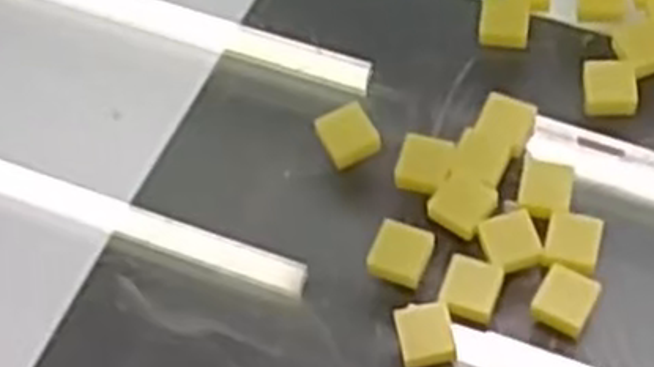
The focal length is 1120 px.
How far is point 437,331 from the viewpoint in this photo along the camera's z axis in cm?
21.0

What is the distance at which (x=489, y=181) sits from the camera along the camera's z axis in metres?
0.224

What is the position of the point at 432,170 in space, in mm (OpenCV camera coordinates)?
(22, -3, 227)

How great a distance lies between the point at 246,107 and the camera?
1061mm

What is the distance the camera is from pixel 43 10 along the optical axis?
3.763 feet

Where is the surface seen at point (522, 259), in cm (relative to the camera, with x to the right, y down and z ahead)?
(3.8, 1.5, 21.5)

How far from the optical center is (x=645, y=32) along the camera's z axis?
9.42 inches

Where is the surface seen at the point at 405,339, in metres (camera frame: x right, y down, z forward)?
(0.015, 0.029, 0.209)

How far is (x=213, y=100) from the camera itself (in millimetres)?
1060

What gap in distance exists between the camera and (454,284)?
21.3 cm

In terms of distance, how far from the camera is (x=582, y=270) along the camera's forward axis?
8.37 inches

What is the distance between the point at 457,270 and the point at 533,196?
0.022m

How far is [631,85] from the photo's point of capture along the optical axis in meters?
0.233

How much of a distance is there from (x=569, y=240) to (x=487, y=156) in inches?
0.97
